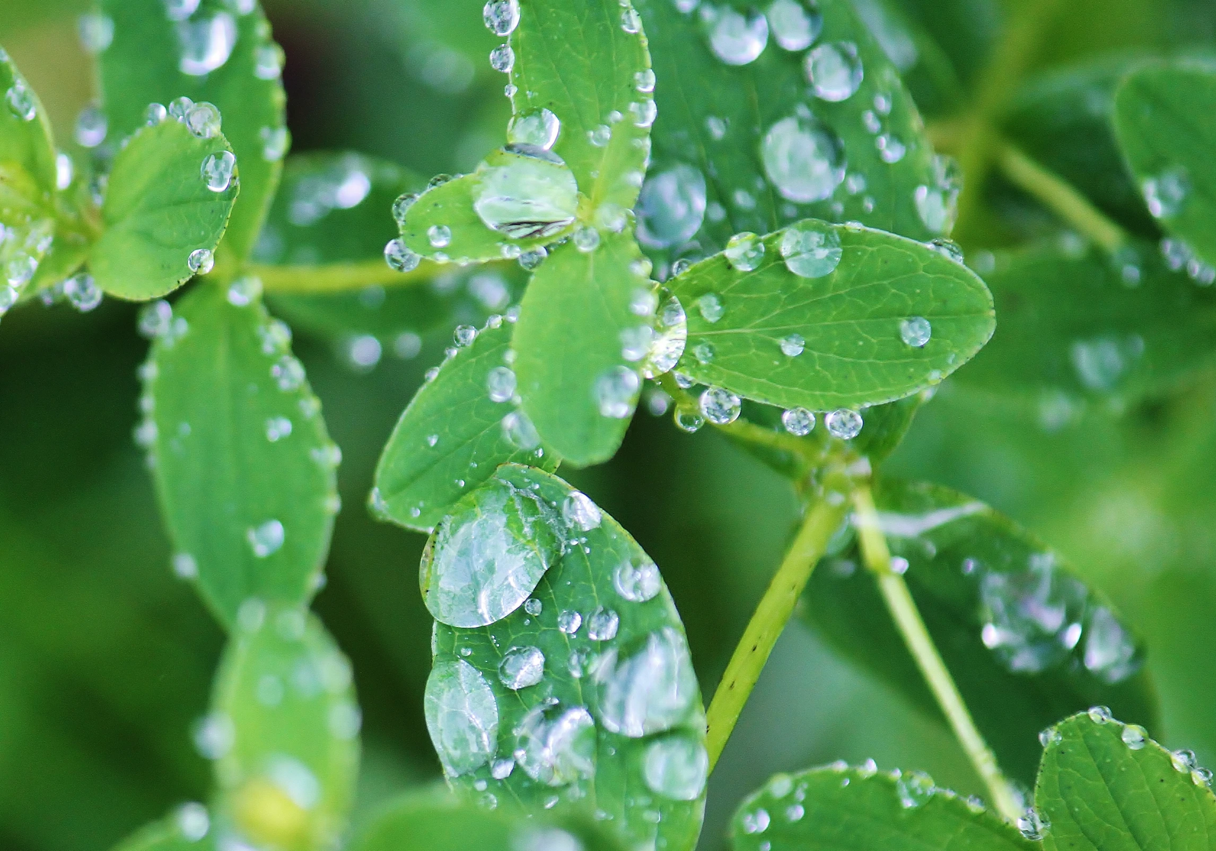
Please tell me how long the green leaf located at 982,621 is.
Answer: approximately 0.8 in
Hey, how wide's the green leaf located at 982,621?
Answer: approximately 0.4 in
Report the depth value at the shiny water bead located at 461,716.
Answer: approximately 2.9 in
